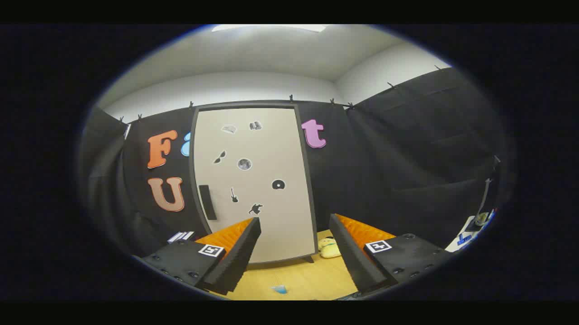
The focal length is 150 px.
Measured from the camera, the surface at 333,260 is 563 mm away.
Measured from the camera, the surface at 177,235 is 502 mm away.
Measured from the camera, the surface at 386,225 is 958 mm away.
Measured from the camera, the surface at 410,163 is 830 mm away.
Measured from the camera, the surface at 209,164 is 402 mm away.
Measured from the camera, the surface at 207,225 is 401 mm away.
